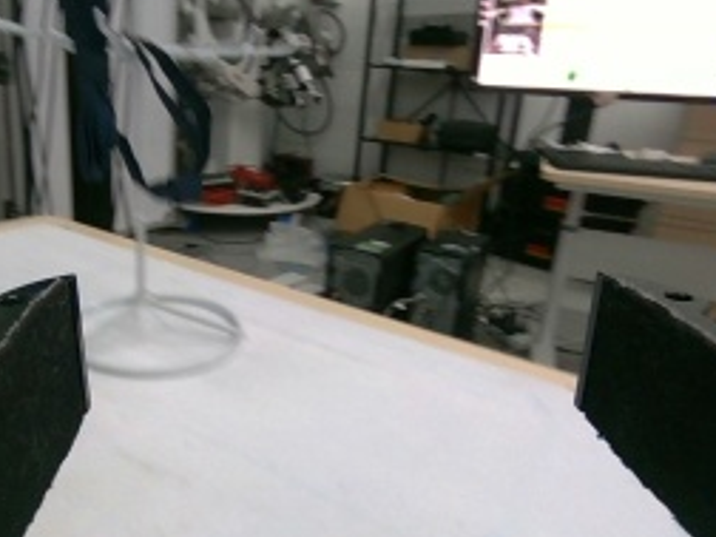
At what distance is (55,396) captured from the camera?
0.083 m

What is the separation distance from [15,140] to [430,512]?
224.7 cm

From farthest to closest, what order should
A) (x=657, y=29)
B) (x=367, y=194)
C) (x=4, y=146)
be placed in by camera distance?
(x=367, y=194), (x=4, y=146), (x=657, y=29)

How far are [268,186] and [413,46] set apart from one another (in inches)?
41.77

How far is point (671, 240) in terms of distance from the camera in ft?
8.125

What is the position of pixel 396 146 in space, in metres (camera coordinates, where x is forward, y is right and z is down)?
(3.442, 0.193, -0.663)

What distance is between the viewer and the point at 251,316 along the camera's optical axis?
0.505 meters

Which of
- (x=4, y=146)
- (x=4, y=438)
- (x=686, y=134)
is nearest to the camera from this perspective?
(x=4, y=438)

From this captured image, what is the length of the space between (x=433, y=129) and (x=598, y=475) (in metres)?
3.161

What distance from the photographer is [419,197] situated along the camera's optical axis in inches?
118.94

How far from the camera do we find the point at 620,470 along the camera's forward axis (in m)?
0.363

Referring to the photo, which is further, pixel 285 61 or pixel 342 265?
pixel 285 61

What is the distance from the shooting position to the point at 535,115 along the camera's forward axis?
3.265 m

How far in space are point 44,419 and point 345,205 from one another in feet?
9.691

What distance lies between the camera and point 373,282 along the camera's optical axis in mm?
1761

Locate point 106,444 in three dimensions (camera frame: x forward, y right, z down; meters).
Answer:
(0.319, -0.137, 0.097)

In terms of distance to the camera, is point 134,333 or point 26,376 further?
point 134,333

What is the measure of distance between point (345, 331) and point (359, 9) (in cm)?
343.7

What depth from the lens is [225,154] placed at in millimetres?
3343

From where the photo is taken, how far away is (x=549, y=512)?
0.319 metres

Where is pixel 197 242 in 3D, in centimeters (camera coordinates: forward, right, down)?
(288.1, -77.1, -12.2)

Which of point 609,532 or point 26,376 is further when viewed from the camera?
point 609,532

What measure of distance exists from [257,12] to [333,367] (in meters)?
3.196
